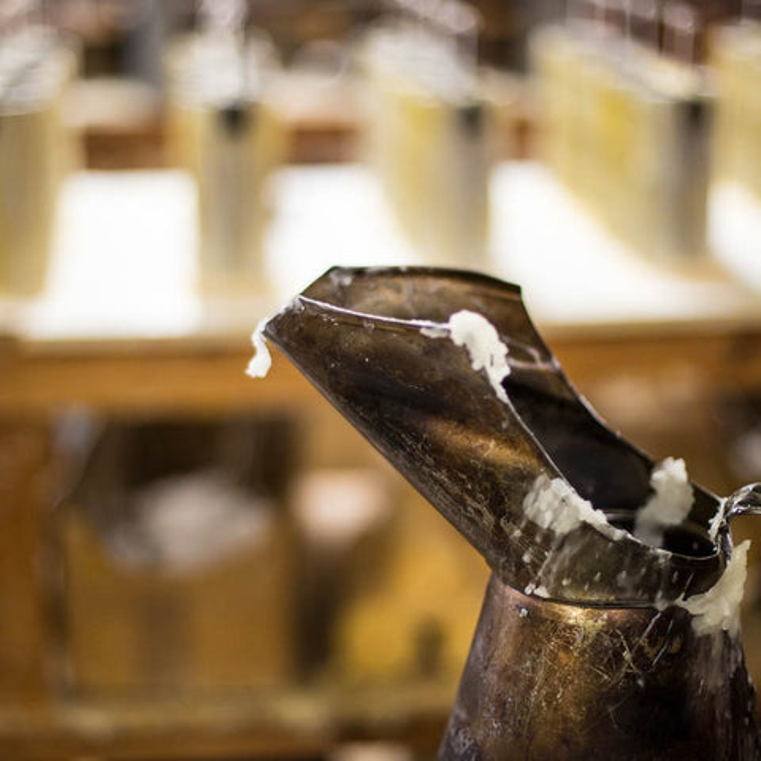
Find the true width of the out-of-focus container near column 179, row 562. Roughly is fine. Say it as you would aloud.
thirty-two centimetres
How far is the out-of-focus container near column 179, row 562 from me, looking through this camera? Roughly is fine. Say it as you would aloud.
two hundred sixty-two centimetres
